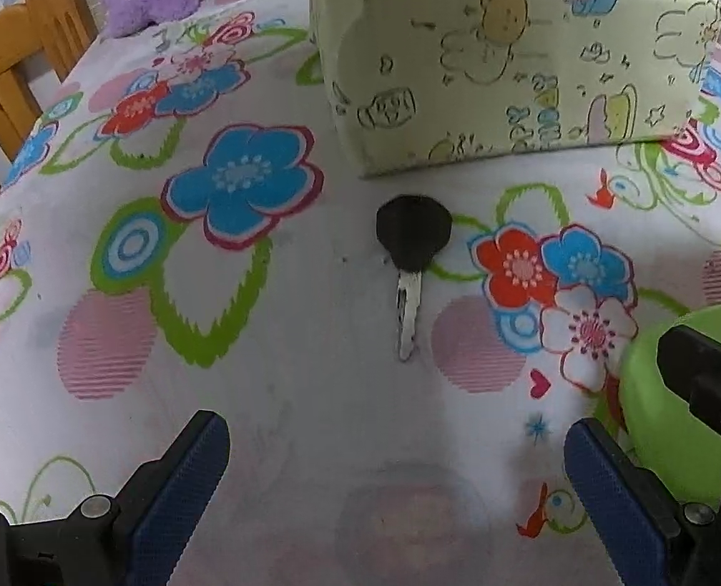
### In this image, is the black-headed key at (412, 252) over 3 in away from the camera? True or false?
True.

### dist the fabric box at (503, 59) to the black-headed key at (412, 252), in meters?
0.087 m.

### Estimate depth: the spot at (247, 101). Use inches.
10.1 in.

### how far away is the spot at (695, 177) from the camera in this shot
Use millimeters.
187 mm.

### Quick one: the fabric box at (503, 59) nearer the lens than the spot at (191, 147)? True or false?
True.

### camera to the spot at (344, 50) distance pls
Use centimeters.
14.0 cm.

